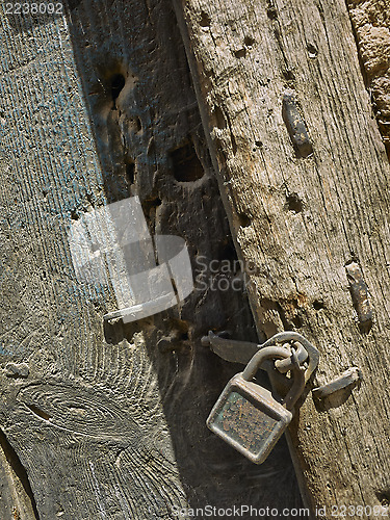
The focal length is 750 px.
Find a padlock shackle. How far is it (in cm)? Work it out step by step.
Position in the image: (277, 355)
Endpoints: (255, 354), (301, 392)
Apparent span = √((301 − 255)² + (392 − 354)²) = 60 px
Physical span ≈ 4.1 cm
Depth = focal length × physical span ÷ apparent span = 750 × 4.1 ÷ 60 = 51.2 cm
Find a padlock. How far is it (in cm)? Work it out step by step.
Position in the image: (255, 409)
Endpoints: (235, 448), (284, 348)
Apparent span = √((284 − 235)² + (448 − 348)²) = 111 px
Physical span ≈ 7.6 cm
Depth = focal length × physical span ÷ apparent span = 750 × 7.6 ÷ 111 = 51.4 cm
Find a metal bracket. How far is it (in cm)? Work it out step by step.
Position in the image: (252, 348)
Endpoints: (202, 343), (318, 357)
Apparent span = √((318 − 202)² + (357 − 343)²) = 117 px
Physical span ≈ 8.7 cm
Depth = focal length × physical span ÷ apparent span = 750 × 8.7 ÷ 117 = 55.8 cm
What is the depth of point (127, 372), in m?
0.622
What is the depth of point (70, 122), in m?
0.624
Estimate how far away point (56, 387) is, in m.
0.637
